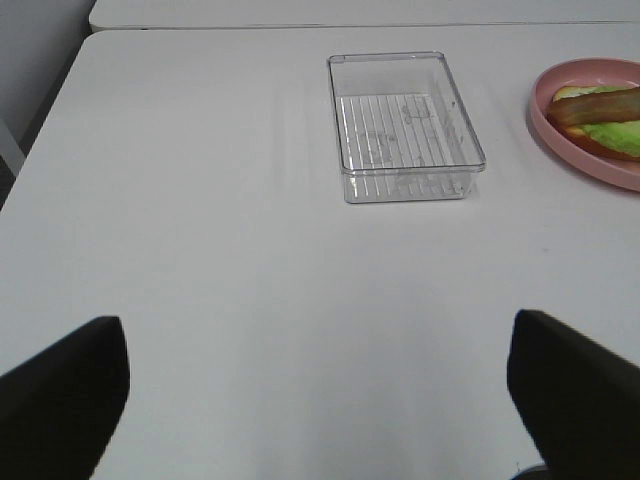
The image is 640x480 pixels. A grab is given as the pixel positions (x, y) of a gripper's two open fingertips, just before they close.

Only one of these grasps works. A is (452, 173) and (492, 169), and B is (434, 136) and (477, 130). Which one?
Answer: B

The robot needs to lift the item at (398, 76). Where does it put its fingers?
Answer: [[426, 113], [477, 128]]

